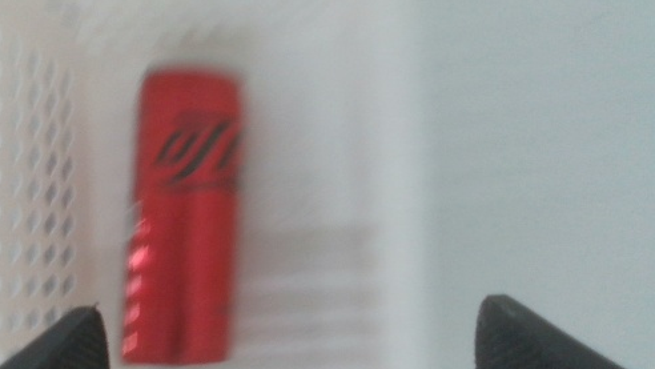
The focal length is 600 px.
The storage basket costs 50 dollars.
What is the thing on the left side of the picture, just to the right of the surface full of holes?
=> a shiny red object with black markings
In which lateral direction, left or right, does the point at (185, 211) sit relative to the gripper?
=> Confirmed: left.
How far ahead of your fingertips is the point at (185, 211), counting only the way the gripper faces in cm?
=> That'd be 15.5 cm.
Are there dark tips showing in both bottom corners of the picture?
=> yes, there are
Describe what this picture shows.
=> A blurry close view shows a shiny red object with a black design in a white container with a perforated side, next to a plain pale surface, with dark gripper tips at the lower edges.
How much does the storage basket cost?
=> 50 dollars
